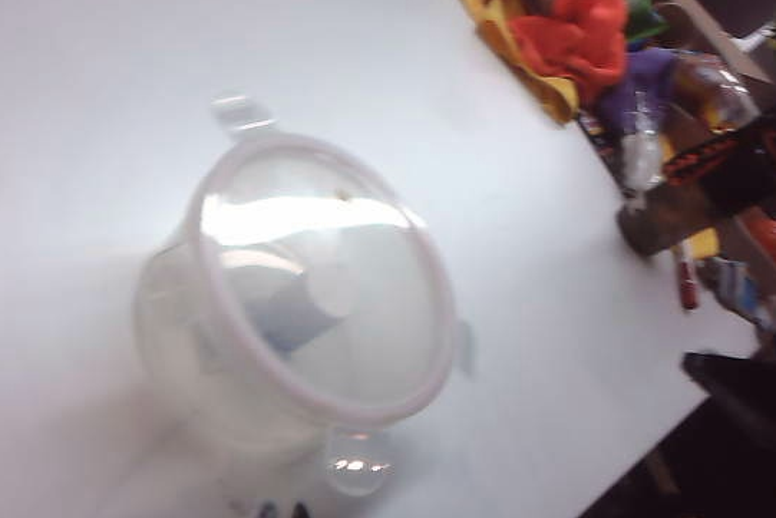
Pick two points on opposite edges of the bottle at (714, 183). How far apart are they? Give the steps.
Real span ≈ 8.5 cm
Edge pixels: (696, 147), (730, 216)
Span in the image = √((730 − 696)² + (216 − 147)²) = 77 px
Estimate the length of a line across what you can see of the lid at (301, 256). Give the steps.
Real span ≈ 14.9 cm
Edge pixels: (214, 169), (436, 391)
Span in the image = √((436 − 214)² + (391 − 169)²) = 314 px
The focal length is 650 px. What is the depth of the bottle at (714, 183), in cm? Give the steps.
Depth = focal length × real span / span in the image = 650 × 8.5 / 77 = 71.8 cm
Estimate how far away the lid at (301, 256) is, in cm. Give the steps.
Depth = focal length × real span / span in the image = 650 × 14.9 / 314 = 30.8 cm
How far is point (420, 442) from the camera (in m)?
0.412
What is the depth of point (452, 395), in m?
0.452
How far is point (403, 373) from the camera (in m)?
0.324
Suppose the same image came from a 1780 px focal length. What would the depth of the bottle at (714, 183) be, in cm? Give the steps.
Depth = focal length × real span / span in the image = 1780 × 8.5 / 77 = 196.5 cm
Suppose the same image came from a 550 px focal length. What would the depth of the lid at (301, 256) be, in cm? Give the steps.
Depth = focal length × real span / span in the image = 550 × 14.9 / 314 = 26.1 cm
